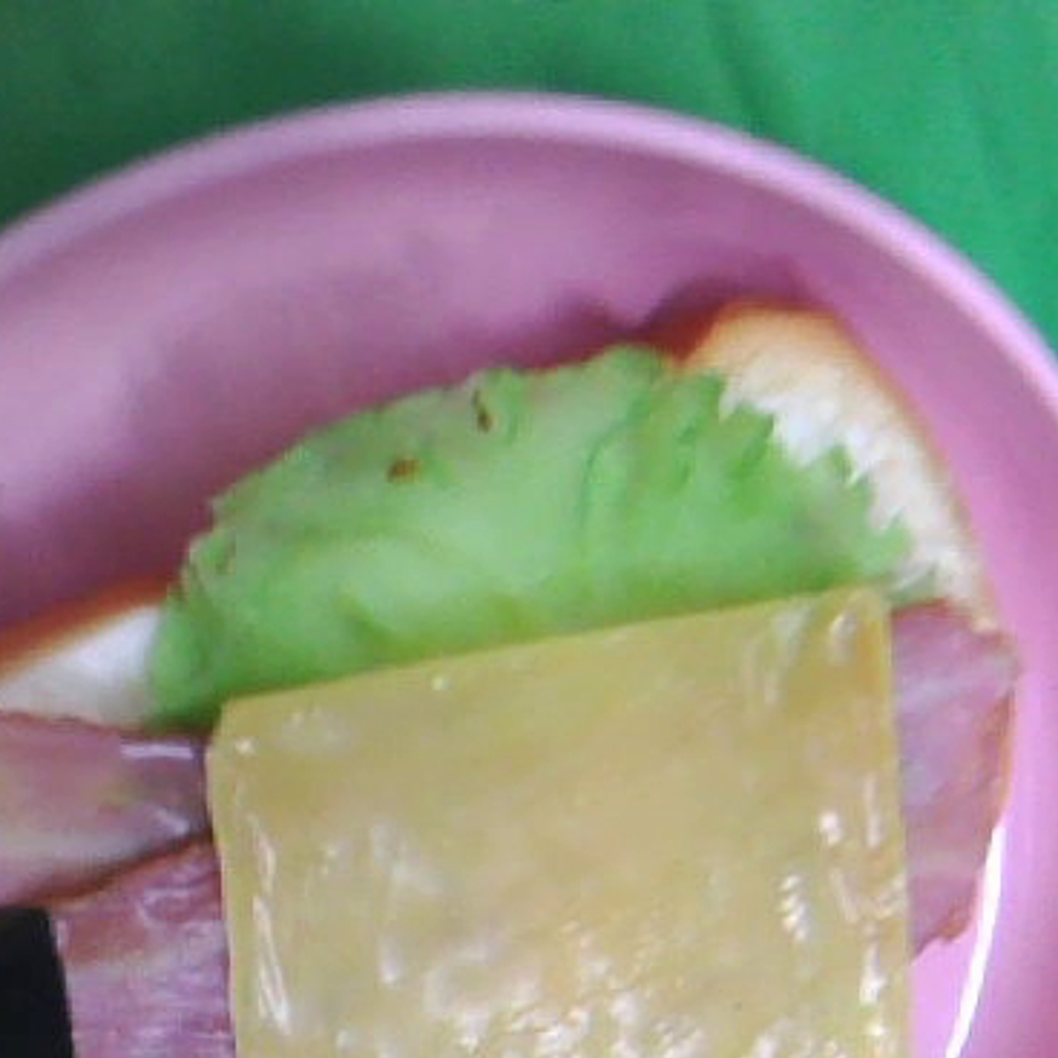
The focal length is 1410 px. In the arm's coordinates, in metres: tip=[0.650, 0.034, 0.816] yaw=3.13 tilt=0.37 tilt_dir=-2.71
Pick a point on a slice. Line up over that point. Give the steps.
Slice: pixel (567, 921)
Where the gripper would land: (444, 808)
Gap right in the image ≈ 0.015 m
Gap up in the image ≈ -0.016 m
Image right, in the arm's axes = (cos(yaw), sin(yaw)) = (cos(3.13), sin(3.13)) = (-1.000, 0.012)
Image up, in the arm's axes = (-sin(yaw), cos(yaw)) = (-0.012, -1.000)
Move = gap right × image right + gap up × image up = 0.015 × (-1.000, 0.012) + (-0.016) × (-0.012, -1.000) = (-0.015, 0.016) m
New position = tip + move = (0.650, 0.034) + (-0.015, 0.016) = (0.635, 0.050) m
Distance to move = √((-0.015)² + 0.016²) = 0.022 m
Lined up already (within 0.02 m)? 0.022 ≥ 0.02, so no
